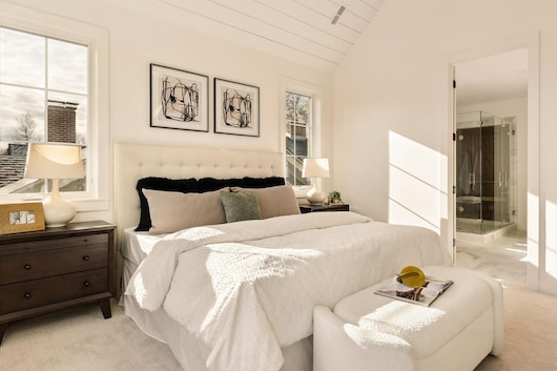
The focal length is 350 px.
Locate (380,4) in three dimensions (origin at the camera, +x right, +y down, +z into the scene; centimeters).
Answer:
(125, -219, 425)

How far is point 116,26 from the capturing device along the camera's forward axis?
3.05 meters

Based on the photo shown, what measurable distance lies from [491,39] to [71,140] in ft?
12.8

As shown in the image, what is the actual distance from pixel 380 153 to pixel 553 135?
175 centimetres

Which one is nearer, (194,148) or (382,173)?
(194,148)

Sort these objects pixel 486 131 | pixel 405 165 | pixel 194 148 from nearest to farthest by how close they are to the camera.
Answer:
pixel 194 148 → pixel 405 165 → pixel 486 131

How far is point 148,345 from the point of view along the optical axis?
2177mm

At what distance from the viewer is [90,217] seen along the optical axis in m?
2.89

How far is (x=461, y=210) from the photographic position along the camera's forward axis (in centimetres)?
575

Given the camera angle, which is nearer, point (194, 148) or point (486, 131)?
point (194, 148)

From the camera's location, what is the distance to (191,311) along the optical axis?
1648 mm

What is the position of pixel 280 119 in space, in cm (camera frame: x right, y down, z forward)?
(2, -80, 426)

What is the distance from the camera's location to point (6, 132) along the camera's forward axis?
103 inches

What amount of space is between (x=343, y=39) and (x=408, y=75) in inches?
39.1

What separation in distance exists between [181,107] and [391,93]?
2455mm

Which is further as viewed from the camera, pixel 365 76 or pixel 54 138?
pixel 365 76

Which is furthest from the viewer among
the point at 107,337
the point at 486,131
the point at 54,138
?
the point at 486,131

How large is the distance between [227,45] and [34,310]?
9.65 feet

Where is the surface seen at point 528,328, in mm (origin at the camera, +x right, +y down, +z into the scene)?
(1689, 967, 2287)

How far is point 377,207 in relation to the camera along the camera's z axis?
4355 mm

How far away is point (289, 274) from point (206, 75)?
8.79 feet

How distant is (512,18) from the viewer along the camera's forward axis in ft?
10.5

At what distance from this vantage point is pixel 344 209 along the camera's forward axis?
4.27 metres
